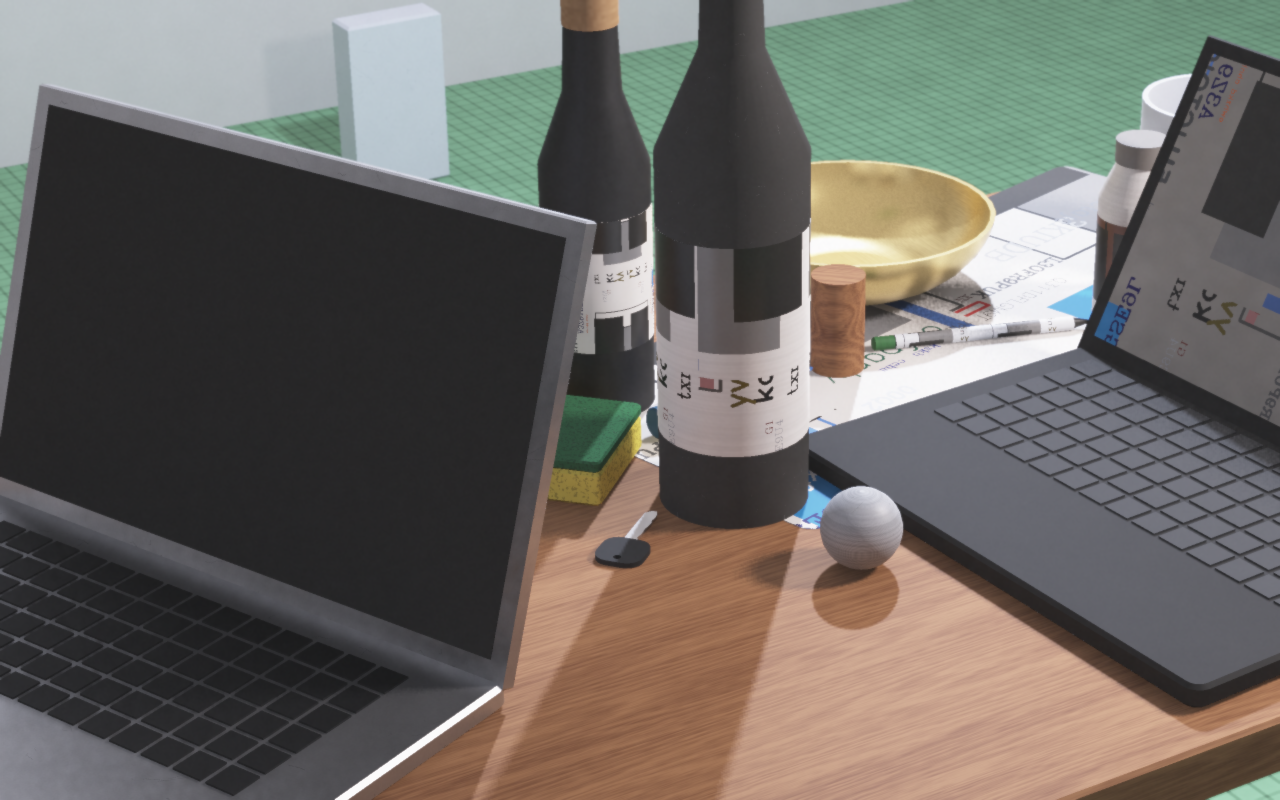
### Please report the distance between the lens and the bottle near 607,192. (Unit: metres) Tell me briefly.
Close to 1.4m.

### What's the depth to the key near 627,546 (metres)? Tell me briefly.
Maybe 1.3m.

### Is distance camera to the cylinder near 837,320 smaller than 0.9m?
No.

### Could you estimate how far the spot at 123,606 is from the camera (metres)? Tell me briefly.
Looks like 1.2m.

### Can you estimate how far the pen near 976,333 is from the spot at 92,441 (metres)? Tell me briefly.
0.5m or so.

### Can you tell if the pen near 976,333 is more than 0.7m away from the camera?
Yes.

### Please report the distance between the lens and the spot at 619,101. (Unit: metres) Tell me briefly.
1.4m, roughly.

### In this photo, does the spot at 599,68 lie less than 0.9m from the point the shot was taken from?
No.

